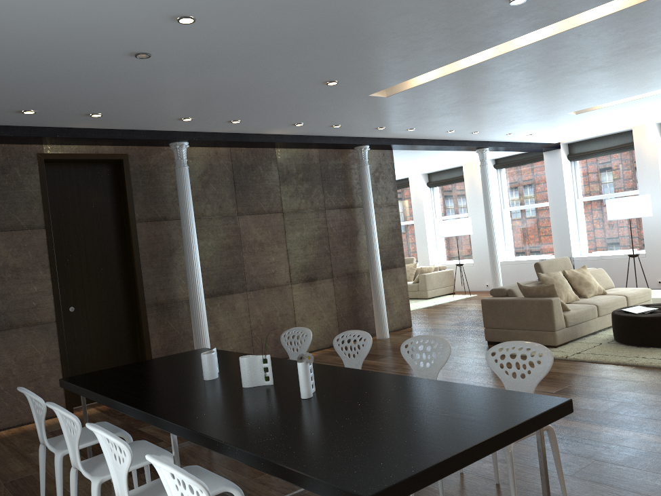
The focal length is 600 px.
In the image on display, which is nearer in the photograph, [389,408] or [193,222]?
[389,408]

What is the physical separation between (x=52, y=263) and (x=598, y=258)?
32.2 ft

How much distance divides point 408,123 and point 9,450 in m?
5.92

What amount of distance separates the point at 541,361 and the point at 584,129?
848cm

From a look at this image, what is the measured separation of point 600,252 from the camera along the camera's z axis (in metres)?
12.1

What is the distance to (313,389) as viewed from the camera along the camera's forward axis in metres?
3.18

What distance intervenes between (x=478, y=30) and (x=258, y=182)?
4184mm

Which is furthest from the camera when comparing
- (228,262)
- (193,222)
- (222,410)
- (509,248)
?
(509,248)

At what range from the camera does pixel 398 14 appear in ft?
13.4

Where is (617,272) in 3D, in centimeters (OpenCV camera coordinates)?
(551, 47, 1153)

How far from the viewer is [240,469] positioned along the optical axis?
4.21 m

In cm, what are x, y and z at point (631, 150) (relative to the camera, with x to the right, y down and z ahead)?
(570, -185, 1142)

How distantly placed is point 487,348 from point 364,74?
380 centimetres

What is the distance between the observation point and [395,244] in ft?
31.8

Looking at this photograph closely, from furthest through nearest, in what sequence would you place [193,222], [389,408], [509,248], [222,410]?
[509,248] > [193,222] > [222,410] > [389,408]

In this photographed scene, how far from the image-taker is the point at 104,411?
251 inches

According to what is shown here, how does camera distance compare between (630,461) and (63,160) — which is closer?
(630,461)

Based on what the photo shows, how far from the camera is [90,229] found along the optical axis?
22.8 ft

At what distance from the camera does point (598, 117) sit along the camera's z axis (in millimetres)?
9448

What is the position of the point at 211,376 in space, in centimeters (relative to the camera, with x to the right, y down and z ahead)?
(-76, 81, 381)

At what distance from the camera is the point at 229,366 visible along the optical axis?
4189mm

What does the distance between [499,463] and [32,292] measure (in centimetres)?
496

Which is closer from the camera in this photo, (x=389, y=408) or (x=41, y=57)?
(x=389, y=408)
